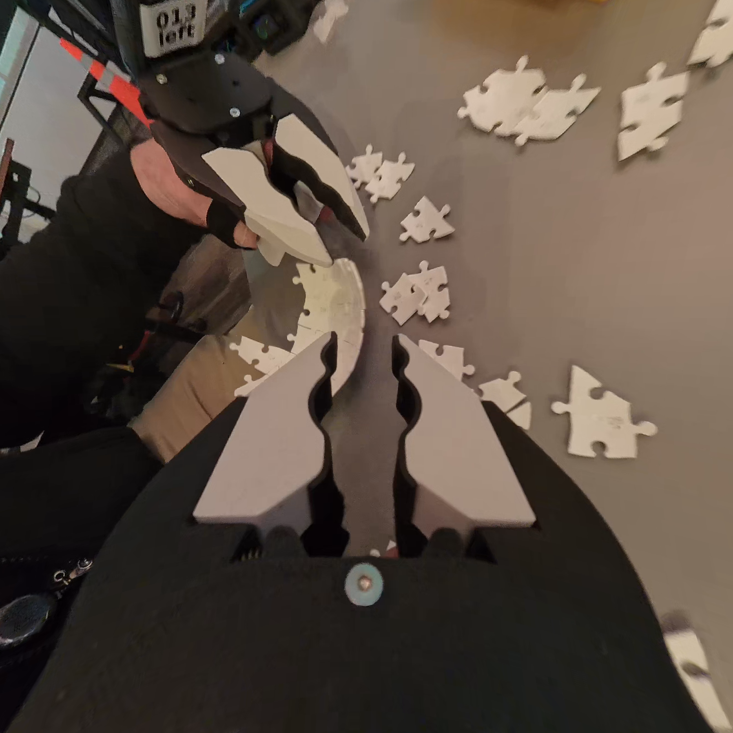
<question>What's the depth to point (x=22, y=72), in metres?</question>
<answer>About 3.136 m from the camera.</answer>
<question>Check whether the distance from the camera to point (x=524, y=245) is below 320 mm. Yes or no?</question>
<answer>yes</answer>
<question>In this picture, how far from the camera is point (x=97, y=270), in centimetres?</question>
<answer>Looks like 28.9 cm.</answer>
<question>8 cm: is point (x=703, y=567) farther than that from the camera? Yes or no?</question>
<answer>yes</answer>
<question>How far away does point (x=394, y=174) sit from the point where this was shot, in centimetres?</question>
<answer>The camera is 24.2 cm from point (x=394, y=174).</answer>
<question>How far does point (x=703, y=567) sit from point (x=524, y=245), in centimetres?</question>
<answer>Around 16.0 cm.</answer>
